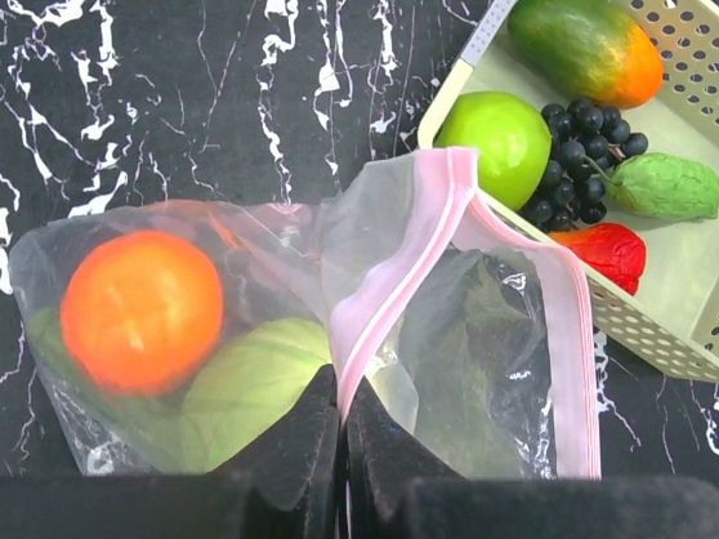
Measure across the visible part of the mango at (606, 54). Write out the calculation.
True size ≈ 9.7 cm
Opposite edges: (518, 54), (659, 54)
Apparent size = 659 − 518 = 141 px
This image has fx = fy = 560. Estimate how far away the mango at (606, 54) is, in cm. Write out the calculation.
Distance = focal length × true size / apparent size = 560 × 9.7 / 141 = 38.5 cm
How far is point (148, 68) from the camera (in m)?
0.361
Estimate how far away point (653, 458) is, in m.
0.433
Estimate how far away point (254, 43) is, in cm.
37.8
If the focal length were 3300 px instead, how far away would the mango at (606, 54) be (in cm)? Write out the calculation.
Distance = focal length × true size / apparent size = 3300 × 9.7 / 141 = 227.0 cm
